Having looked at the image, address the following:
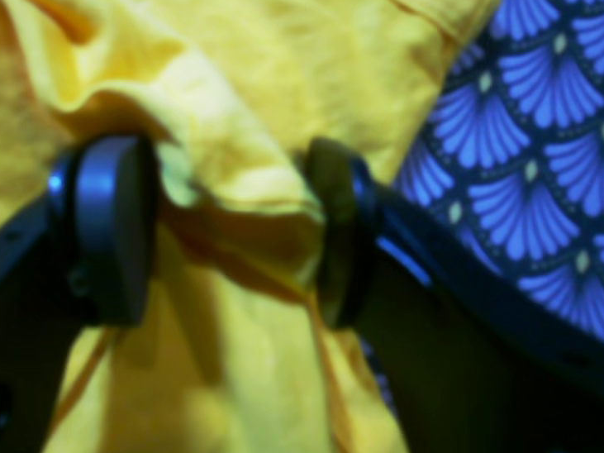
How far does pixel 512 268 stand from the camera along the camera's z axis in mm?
149

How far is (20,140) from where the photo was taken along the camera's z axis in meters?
0.105

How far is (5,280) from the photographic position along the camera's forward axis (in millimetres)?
65

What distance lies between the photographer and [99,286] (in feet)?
0.271

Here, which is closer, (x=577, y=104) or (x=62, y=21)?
(x=62, y=21)

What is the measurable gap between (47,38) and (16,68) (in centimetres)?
1.1

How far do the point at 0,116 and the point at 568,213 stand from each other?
0.167 meters

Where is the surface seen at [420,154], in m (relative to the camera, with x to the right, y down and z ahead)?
(0.034, -0.022, 0.142)

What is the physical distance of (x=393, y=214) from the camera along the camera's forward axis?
0.288 feet

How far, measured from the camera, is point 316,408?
0.395ft

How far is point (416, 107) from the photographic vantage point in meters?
0.142

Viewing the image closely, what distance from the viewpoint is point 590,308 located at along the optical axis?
0.155m

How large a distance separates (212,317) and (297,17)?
0.089 m

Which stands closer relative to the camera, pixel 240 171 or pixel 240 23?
pixel 240 171

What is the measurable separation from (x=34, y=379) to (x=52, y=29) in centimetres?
8.4

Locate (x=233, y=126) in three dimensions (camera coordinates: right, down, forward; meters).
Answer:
(-0.015, -0.022, 0.095)

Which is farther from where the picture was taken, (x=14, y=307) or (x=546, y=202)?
(x=546, y=202)
